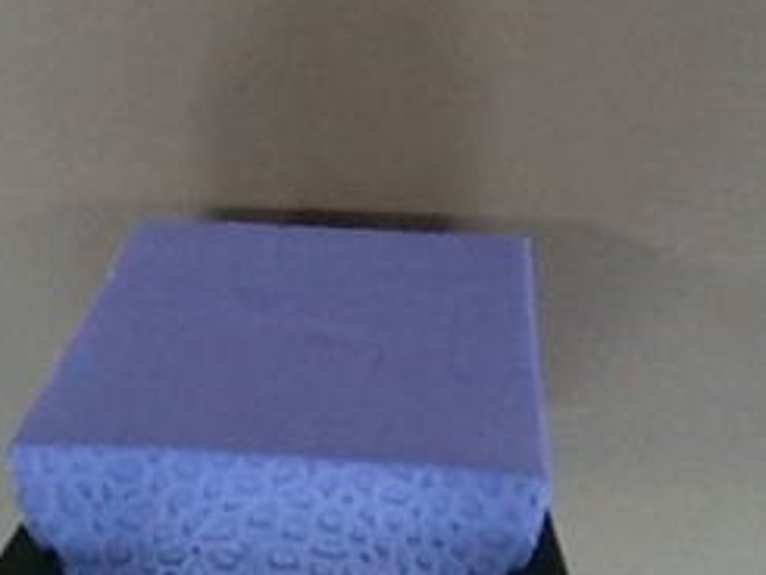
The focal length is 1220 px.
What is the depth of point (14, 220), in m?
0.198
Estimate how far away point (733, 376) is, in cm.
20.7
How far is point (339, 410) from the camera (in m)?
0.140
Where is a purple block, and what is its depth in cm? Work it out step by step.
Position in the image: (279, 451)
Edges: (32, 525), (529, 549)
Apparent size = √((529 - 32)² + (549 - 525)²) = 498 px
Real size ≈ 5.6 cm
Depth = focal length · real size / apparent size = 1220 · 5.6 / 498 = 13.7 cm
